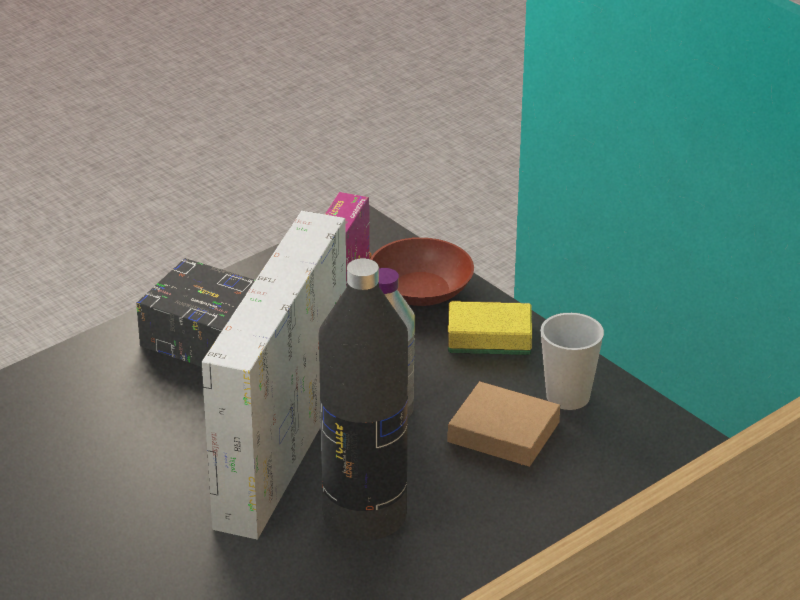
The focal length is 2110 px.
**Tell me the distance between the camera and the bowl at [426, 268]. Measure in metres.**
~2.57 meters.

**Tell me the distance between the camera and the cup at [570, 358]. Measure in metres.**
~2.30 meters.

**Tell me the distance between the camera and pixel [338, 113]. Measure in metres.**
~4.47 meters.

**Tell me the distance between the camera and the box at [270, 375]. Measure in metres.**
~2.12 meters.

